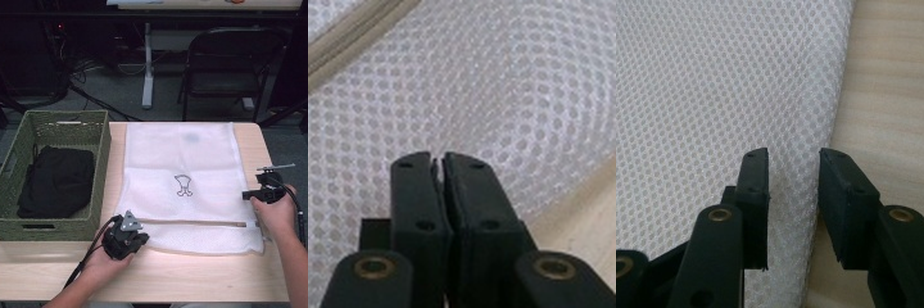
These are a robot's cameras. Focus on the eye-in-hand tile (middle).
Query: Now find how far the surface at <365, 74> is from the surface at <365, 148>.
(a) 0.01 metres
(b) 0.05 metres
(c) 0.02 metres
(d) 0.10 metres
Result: c
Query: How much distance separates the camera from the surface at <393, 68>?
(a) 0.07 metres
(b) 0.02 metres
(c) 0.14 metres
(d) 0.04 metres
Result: c
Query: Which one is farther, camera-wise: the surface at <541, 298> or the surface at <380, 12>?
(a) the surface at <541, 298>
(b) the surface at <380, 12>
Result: b
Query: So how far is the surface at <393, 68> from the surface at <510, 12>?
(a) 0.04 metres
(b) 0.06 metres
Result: a
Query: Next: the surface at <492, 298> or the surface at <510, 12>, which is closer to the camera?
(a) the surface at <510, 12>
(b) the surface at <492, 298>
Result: b
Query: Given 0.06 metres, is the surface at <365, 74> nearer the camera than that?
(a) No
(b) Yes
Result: a
